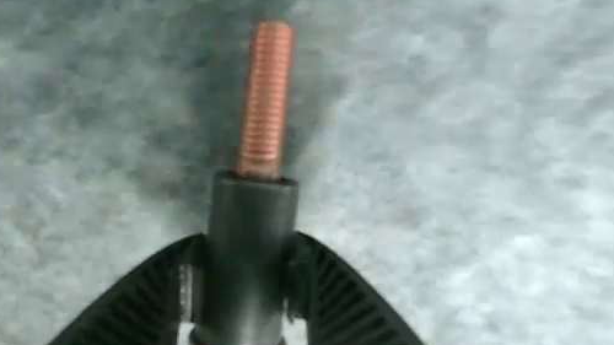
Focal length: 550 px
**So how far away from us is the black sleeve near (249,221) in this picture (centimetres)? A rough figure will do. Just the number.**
12

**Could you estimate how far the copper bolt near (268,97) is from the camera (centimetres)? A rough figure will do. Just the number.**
12

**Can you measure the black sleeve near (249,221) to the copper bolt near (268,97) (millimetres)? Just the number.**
27

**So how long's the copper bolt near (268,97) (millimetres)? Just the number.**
34

